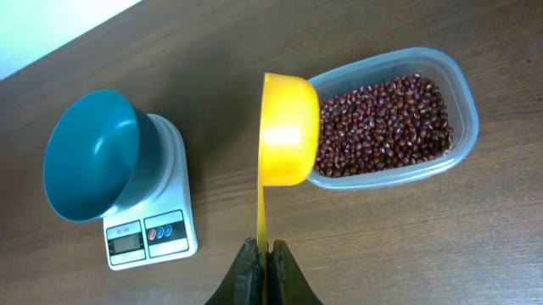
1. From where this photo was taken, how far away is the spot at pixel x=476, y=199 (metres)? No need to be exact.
0.27 metres
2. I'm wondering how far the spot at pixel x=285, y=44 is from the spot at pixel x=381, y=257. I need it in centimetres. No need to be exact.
30 centimetres
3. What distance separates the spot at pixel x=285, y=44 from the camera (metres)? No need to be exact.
0.39 metres
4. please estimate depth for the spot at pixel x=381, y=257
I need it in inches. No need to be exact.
11 inches
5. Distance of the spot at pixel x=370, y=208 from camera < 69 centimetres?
Yes
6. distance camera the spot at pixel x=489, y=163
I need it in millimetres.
274 millimetres
